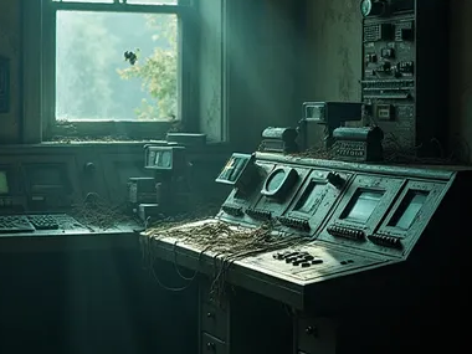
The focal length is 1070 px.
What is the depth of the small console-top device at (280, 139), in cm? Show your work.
Opposite edges: (258, 145), (297, 145)
Actual span ≈ 20.4 cm
Span in pixels = 297 - 258 = 39 px
Depth = focal length · actual span / span in pixels = 1070 · 20.4 / 39 = 559.7 cm
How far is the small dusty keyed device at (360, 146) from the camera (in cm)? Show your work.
Opposite edges: (331, 144), (382, 144)
Actual span ≈ 23.1 cm
Span in pixels = 382 - 331 = 51 px
Depth = focal length · actual span / span in pixels = 1070 · 23.1 / 51 = 484.6 cm
